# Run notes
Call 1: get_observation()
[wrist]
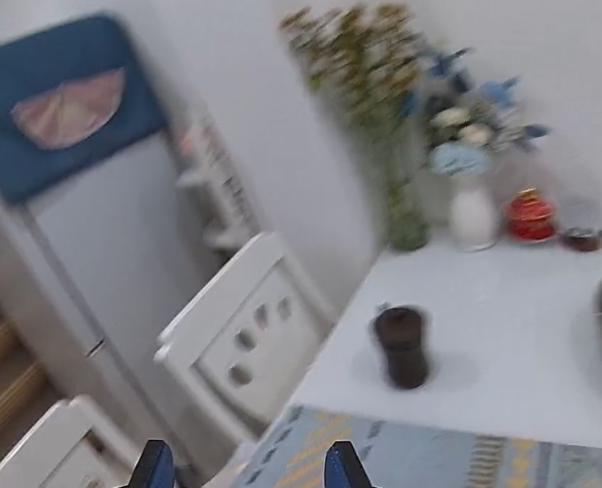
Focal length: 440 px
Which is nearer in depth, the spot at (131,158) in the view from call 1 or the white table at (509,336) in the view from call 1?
the white table at (509,336) in the view from call 1

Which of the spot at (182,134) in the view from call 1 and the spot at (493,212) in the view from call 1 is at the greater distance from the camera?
the spot at (182,134) in the view from call 1

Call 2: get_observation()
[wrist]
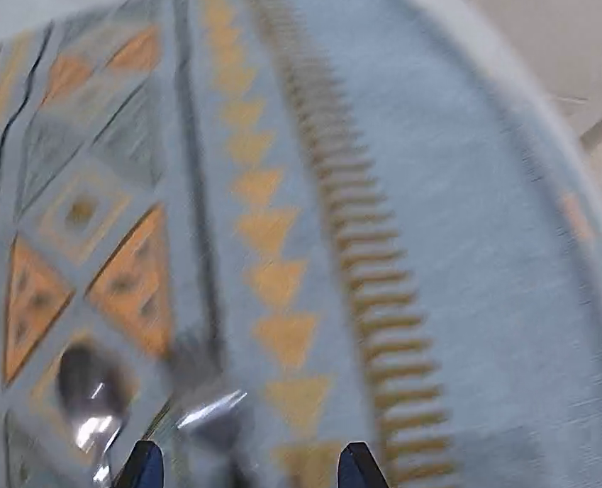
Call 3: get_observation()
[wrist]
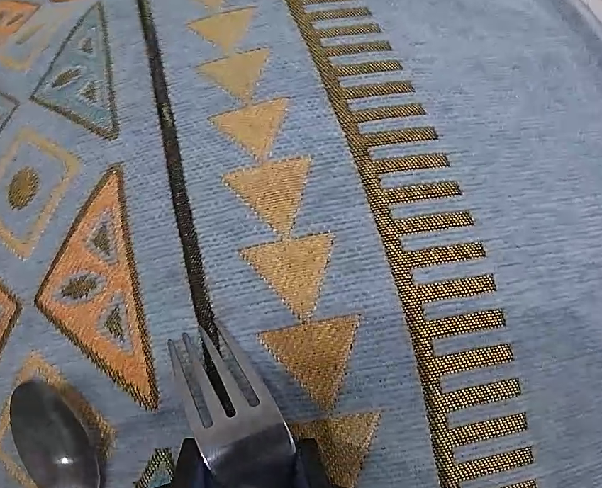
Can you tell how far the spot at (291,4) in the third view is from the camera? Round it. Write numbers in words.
seven inches

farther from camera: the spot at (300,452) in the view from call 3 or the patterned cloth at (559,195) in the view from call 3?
the patterned cloth at (559,195) in the view from call 3

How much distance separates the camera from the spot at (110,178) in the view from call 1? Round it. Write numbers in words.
thirty-nine inches

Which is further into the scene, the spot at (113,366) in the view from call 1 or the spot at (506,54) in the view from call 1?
the spot at (113,366) in the view from call 1

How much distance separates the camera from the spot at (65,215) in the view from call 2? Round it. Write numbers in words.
eight inches

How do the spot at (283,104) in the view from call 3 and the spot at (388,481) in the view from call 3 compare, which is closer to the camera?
the spot at (388,481) in the view from call 3

